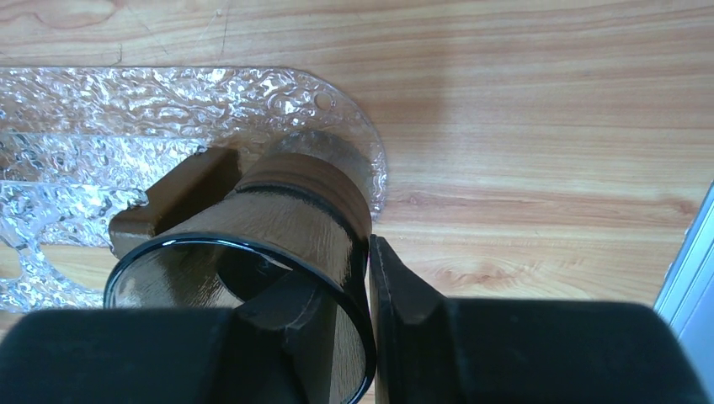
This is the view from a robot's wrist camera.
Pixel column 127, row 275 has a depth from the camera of 10.3cm.
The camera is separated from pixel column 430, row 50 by 16.5cm.
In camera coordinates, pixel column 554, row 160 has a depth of 18.3cm.
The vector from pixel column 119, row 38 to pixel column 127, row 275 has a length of 13.8cm.
